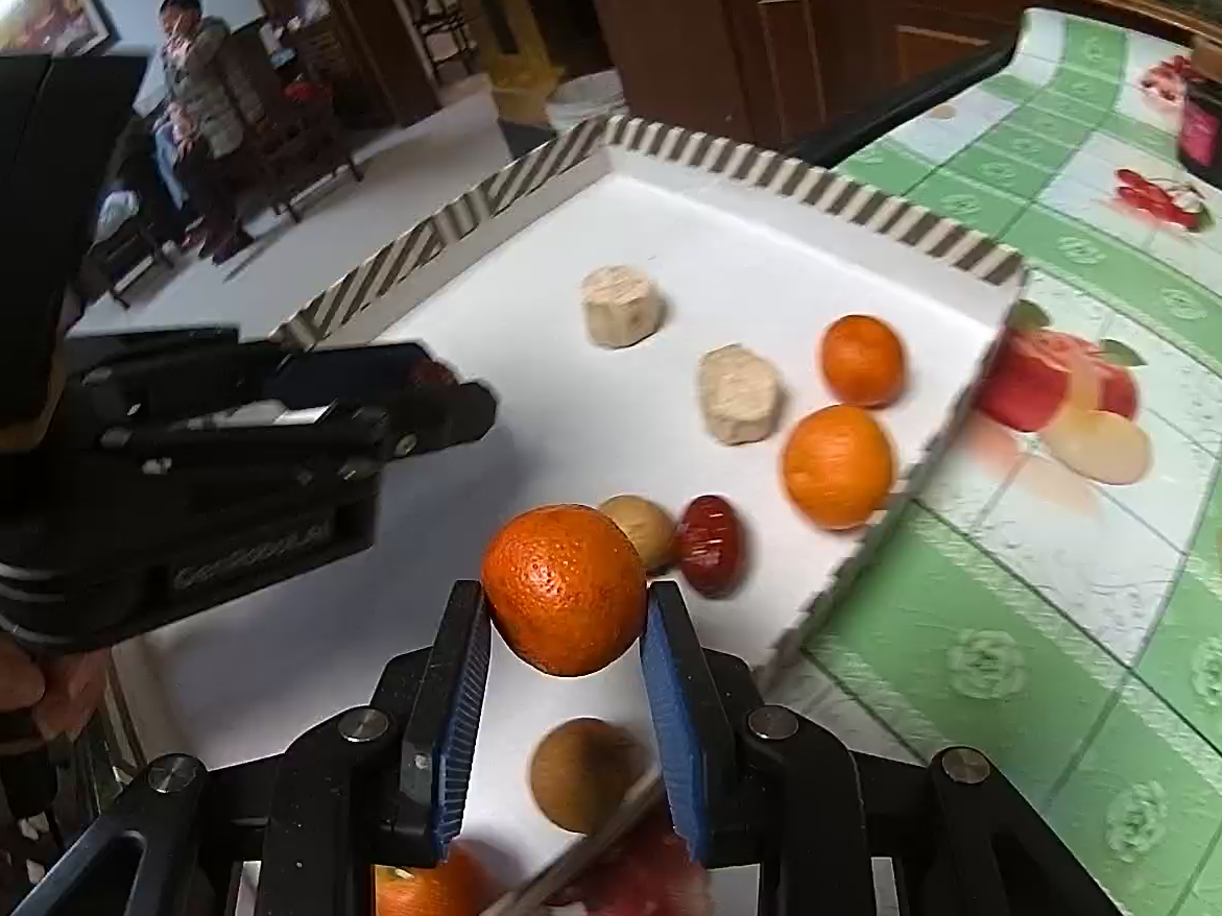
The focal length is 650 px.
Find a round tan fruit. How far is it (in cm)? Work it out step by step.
Location: (661, 537)
Opposite edges: (620, 495), (671, 561)
Apparent span = √((671 - 620)² + (561 - 495)²) = 83 px
Real span ≈ 2.3 cm
Distance from the camera = focal length × real span / apparent span = 650 × 2.3 / 83 = 18.0 cm
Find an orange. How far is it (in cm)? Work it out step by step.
Location: (561, 575)
Opposite edges: (539, 507), (595, 671)
Apparent span = √((595 - 539)² + (671 - 507)²) = 173 px
Real span ≈ 3.2 cm
Distance from the camera = focal length × real span / apparent span = 650 × 3.2 / 173 = 12.0 cm
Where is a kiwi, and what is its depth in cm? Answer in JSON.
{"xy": [585, 764], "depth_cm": 13.3}
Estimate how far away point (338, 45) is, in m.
3.012
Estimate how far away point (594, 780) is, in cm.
13.0
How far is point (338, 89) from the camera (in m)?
3.221
